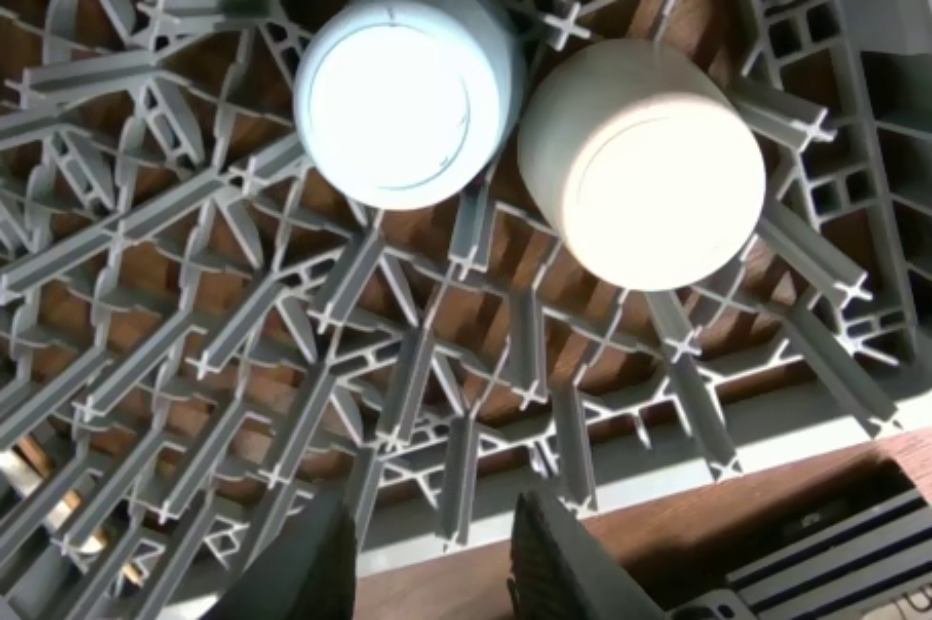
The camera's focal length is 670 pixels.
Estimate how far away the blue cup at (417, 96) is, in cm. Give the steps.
Real span ≈ 5.5 cm
Edge pixels: (337, 16), (485, 164)
Apparent span = √((485 − 337)² + (164 − 16)²) = 209 px
Distance = focal length × real span ÷ apparent span = 670 × 5.5 ÷ 209 = 17.6 cm
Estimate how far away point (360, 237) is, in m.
0.29
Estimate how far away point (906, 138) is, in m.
0.25
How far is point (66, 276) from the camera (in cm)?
31.8
